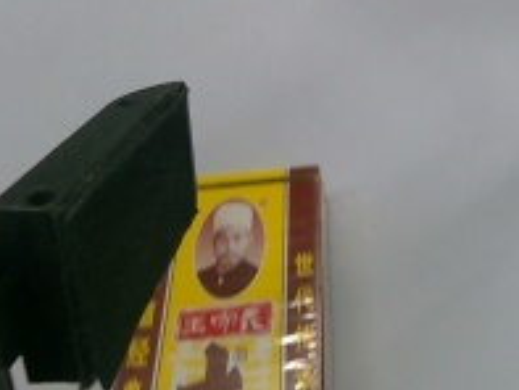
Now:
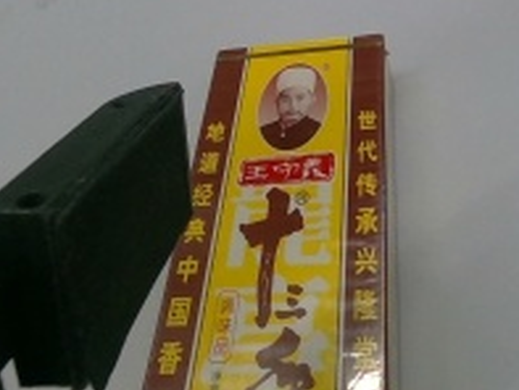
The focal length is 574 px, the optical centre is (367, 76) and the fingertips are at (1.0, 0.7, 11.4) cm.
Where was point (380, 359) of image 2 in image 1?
out of view
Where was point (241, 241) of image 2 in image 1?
out of view
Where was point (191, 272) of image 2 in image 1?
out of view
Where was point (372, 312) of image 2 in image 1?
out of view
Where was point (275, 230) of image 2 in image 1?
out of view
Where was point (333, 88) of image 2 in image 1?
[270, 227]
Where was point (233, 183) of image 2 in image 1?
[170, 337]
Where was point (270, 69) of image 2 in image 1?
[207, 204]
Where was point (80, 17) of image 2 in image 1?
[0, 121]
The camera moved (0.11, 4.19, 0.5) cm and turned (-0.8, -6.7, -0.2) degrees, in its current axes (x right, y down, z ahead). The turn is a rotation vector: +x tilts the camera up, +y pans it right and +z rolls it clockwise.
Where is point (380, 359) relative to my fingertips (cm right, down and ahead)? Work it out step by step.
Same point in image 1: out of view, so can't triangulate
Depth by eye: about 13.1 cm
Right of the camera = (x - centre x) * depth / focal length = (380 - 367) * 13.1 / 574 = 0.3 cm
Down from the camera = (y - centre y) * depth / focal length = (359 - 76) * 13.1 / 574 = 6.5 cm
From the fingertips = (right, down, depth) - fingertips = (0.3, 6.5, 13.1) - (1.0, 0.7, 11.4) = (-0.7, 5.8, 1.7) cm
Between the fingers? no
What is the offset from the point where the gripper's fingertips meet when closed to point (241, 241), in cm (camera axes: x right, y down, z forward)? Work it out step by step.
Same point in image 1: out of view, so can't triangulate
Depth by eye: about 15.3 cm
Right of the camera = (x - centre x) * depth / focal length = (241 - 367) * 15.3 / 574 = -3.4 cm
Down from the camera = (y - centre y) * depth / focal length = (241 - 76) * 15.3 / 574 = 4.4 cm
From the fingertips = (right, down, depth) - fingertips = (-3.4, 4.4, 15.3) - (1.0, 0.7, 11.4) = (-4.4, 3.7, 3.9) cm
Between the fingers? no
